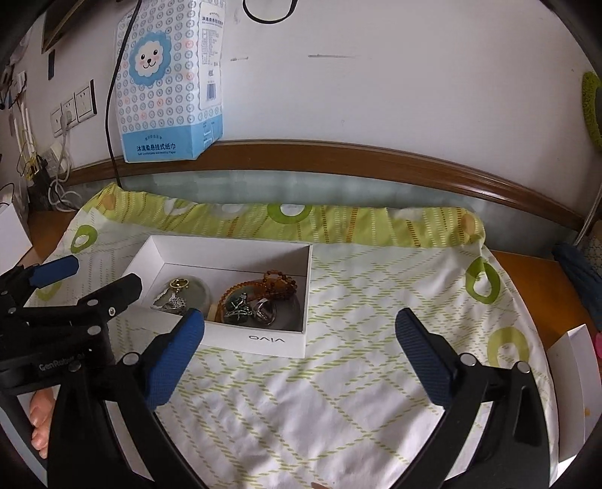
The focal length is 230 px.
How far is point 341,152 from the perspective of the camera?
0.933 feet

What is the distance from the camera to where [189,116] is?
0.23 m

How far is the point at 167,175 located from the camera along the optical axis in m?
0.35

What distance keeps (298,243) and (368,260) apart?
0.10 m

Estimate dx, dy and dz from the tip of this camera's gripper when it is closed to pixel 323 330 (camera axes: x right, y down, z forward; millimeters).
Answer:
(20, 38, 68)

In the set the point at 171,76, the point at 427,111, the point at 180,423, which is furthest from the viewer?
the point at 427,111

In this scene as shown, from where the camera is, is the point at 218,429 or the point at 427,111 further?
the point at 427,111

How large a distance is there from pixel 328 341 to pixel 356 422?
0.250 feet

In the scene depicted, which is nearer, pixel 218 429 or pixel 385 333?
pixel 218 429

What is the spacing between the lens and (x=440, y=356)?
63 mm

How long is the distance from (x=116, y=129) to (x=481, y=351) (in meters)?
0.66

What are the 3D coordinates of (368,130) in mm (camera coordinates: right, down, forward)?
(97, -163, 285)

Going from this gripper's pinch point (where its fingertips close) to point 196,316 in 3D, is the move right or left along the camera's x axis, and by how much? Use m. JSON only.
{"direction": "left", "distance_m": 0.048}

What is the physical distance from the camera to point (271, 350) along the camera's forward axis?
0.558ft

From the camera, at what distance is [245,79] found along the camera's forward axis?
0.26m

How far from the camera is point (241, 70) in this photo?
0.819 ft

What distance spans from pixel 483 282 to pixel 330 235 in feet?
0.71

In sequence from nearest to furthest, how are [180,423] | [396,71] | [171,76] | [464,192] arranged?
[180,423] < [171,76] < [396,71] < [464,192]

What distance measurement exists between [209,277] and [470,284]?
0.31 metres

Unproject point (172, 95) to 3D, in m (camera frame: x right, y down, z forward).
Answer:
(-0.156, -0.186, 0.208)

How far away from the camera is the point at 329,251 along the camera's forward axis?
28.1cm

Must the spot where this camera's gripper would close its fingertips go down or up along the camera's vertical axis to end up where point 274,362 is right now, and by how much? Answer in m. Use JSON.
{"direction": "down", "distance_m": 0.058}

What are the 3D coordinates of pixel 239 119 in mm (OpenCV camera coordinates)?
(-89, -188, 297)

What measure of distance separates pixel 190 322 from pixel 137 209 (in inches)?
14.32

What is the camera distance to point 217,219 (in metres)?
0.33

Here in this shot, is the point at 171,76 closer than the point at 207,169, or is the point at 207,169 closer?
the point at 171,76

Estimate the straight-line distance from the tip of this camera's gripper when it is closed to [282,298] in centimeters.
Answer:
7.4
